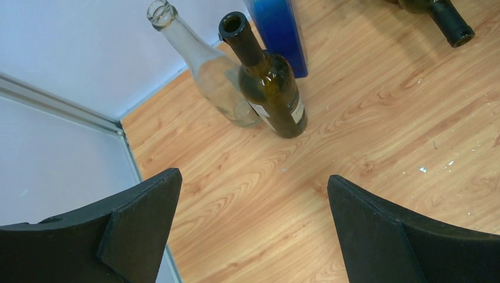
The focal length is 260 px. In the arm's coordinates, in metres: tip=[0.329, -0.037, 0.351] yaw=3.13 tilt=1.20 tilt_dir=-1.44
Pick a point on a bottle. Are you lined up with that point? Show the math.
Bottle: at (266, 79)
Spot straight below the gripper: (319, 209)
Error right in the image ~ -0.033 m
Error up in the image ~ 0.145 m
Image right, in the arm's axes = (cos(yaw), sin(yaw)) = (cos(3.13), sin(3.13)) = (-1.000, 0.012)
Image up, in the arm's axes = (-sin(yaw), cos(yaw)) = (-0.012, -1.000)
Move = error right * image right + error up * image up = -0.033 * (-1.000, 0.012) + 0.145 * (-0.012, -1.000) = (0.031, -0.145) m
Goal = tip + move = (0.329, -0.037) + (0.031, -0.145) = (0.360, -0.182) m
Distance to move = sqrt(0.031**2 + (-0.145)**2) = 0.148 m
Lined up (within 0.02 m)? 0.148 >= 0.02, so no
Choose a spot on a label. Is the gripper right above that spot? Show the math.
Label: at (297, 113)
Spot straight below the gripper: (319, 209)
Error right in the image ~ -0.015 m
Error up in the image ~ 0.143 m
Image right, in the arm's axes = (cos(yaw), sin(yaw)) = (cos(3.13), sin(3.13)) = (-1.000, 0.012)
Image up, in the arm's axes = (-sin(yaw), cos(yaw)) = (-0.012, -1.000)
Move = error right * image right + error up * image up = -0.015 * (-1.000, 0.012) + 0.143 * (-0.012, -1.000) = (0.013, -0.143) m
Goal = tip + move = (0.329, -0.037) + (0.013, -0.143) = (0.342, -0.180) m
Distance to move = sqrt(0.013**2 + (-0.143)**2) = 0.144 m
Lined up (within 0.02 m)? 0.144 >= 0.02, so no
